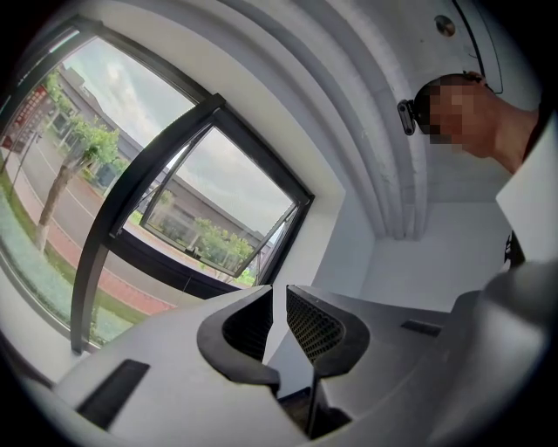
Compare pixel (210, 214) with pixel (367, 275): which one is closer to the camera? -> pixel (210, 214)
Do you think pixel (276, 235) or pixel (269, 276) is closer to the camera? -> pixel (269, 276)
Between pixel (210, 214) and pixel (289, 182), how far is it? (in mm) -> 567 mm
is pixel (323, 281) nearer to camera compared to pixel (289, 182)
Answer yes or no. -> yes
